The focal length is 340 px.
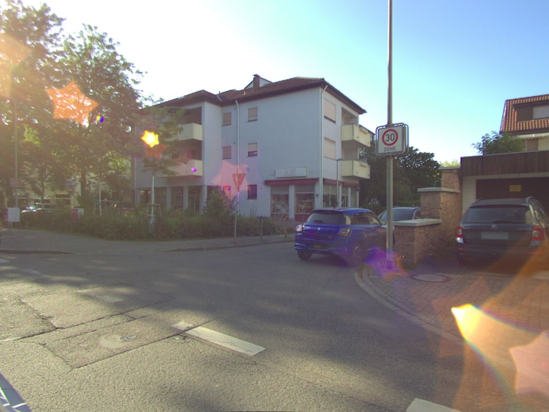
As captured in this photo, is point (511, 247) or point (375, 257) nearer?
point (511, 247)

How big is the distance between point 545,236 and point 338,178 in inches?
810

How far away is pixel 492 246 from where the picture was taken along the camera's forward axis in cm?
703

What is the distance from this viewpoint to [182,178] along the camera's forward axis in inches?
1118

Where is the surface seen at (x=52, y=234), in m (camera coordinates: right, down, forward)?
(-9.97, 1.23, 15.06)

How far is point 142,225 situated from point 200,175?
44.6 feet

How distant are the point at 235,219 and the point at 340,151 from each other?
16.2 m

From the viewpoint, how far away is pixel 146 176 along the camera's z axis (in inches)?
1216

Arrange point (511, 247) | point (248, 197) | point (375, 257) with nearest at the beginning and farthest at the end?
1. point (511, 247)
2. point (375, 257)
3. point (248, 197)

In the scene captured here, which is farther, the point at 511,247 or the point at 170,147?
the point at 170,147

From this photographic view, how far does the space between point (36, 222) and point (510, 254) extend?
2286 centimetres

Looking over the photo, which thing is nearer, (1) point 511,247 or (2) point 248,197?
(1) point 511,247

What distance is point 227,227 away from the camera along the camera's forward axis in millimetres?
15353

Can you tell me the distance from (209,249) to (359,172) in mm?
19609

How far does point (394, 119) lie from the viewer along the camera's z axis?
7971 mm

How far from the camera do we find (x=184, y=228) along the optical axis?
14.2m

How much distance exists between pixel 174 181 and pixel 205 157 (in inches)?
152

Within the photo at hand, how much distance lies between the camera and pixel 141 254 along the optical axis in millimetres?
9986

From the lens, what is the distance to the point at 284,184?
25.6 metres

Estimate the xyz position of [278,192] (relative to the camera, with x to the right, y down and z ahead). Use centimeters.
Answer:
(29, -102, 2602)

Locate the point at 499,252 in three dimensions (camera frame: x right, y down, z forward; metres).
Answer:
(4.48, 0.89, 6.99)

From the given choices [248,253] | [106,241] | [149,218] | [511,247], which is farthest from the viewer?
[149,218]

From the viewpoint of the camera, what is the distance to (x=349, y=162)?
1066 inches
